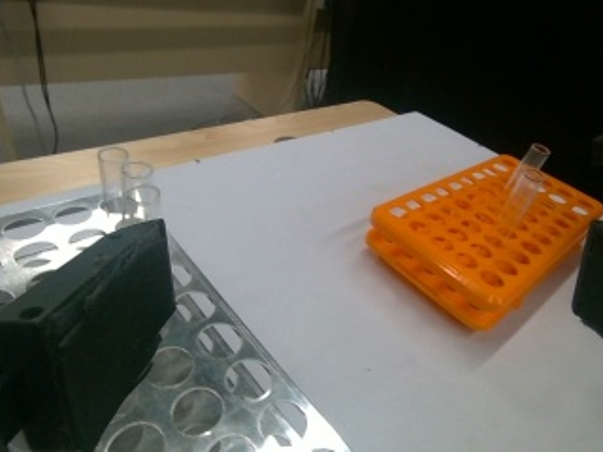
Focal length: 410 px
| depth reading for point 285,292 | 31 cm |
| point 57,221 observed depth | 23 cm |
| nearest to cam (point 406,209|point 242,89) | point 406,209 |
